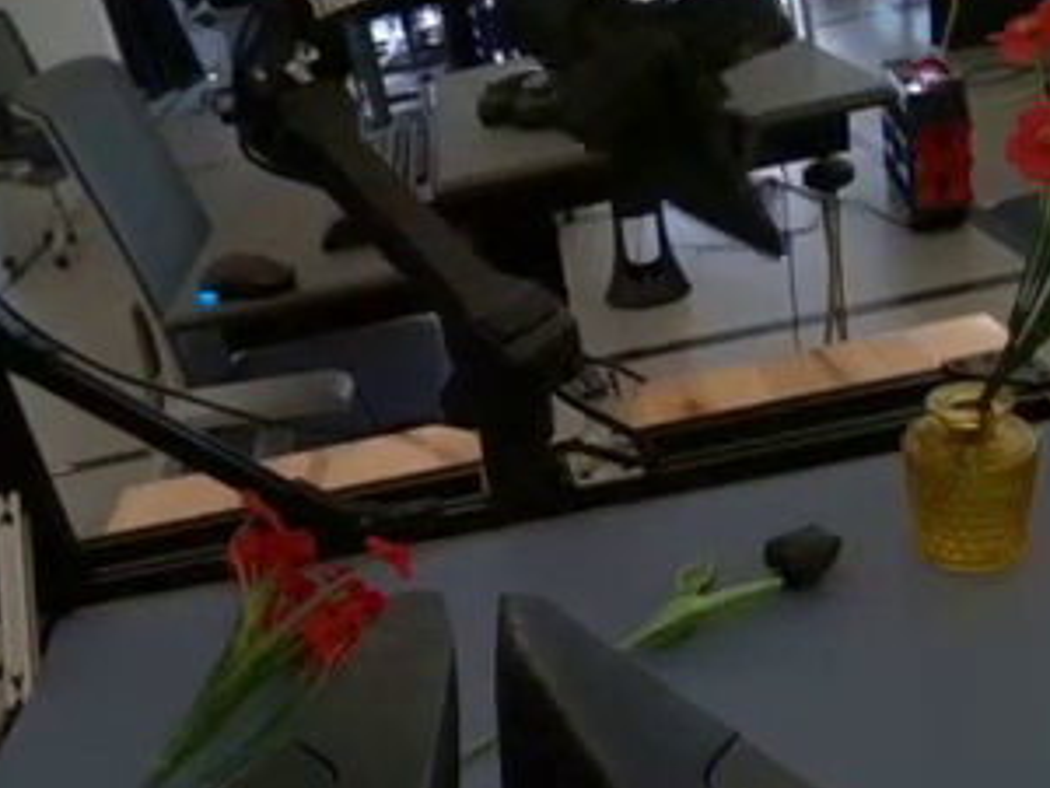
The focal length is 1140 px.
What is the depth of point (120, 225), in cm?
148.6
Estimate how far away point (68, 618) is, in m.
0.86
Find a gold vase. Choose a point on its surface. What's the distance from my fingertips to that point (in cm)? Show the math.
Where the fingertips would meet: pixel (481, 638), depth ≈ 10.9 cm
Gold vase: pixel (971, 453), depth ≈ 64.6 cm
Forward = object depth − fingertip depth = 64.6 − 10.9 = 53.7 cm
Right of the fingertips ≈ 33.3 cm
Down from the fingertips ≈ -1.3 cm
Straight-line distance = √(forward² + right² + down²) = √(53.7² + 33.3² + (-1.3)²) = 63.2 cm
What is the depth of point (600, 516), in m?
0.82
